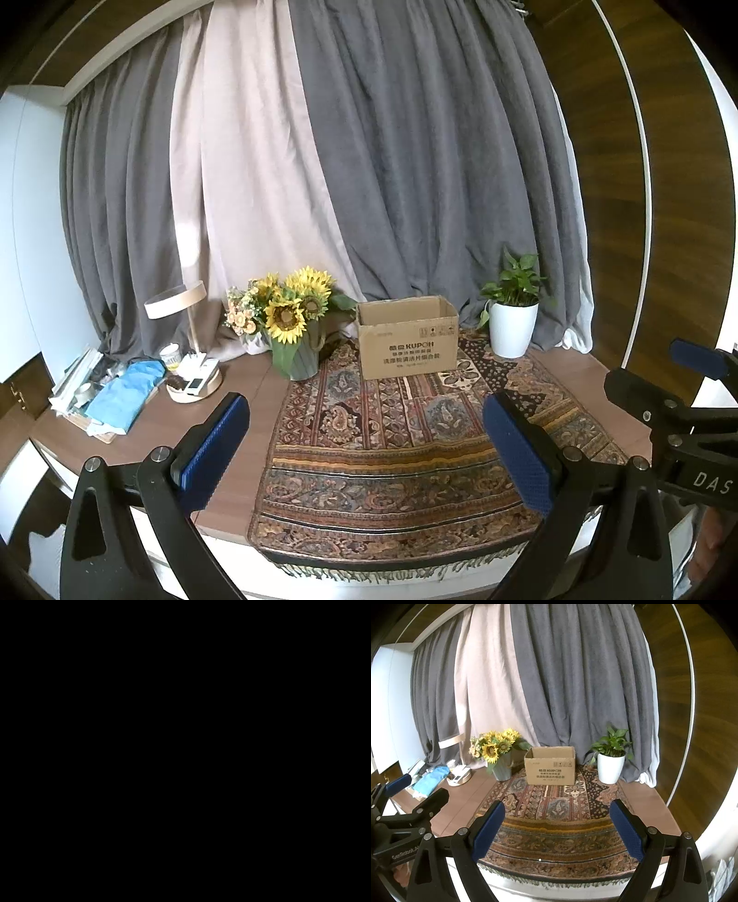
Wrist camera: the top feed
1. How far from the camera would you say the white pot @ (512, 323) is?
25.1 in
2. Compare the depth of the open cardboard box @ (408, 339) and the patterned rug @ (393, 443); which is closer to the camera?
the patterned rug
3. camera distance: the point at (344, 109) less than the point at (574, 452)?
no
